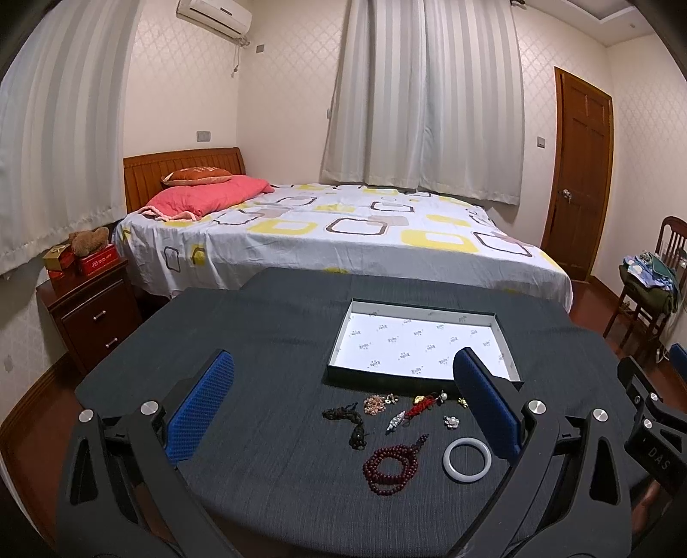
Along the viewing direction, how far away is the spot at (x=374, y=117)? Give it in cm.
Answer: 175.1
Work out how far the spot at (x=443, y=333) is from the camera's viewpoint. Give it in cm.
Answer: 50.9
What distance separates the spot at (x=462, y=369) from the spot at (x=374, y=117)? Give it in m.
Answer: 2.084
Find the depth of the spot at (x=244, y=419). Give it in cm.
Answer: 31.8
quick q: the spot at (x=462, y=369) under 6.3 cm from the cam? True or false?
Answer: false
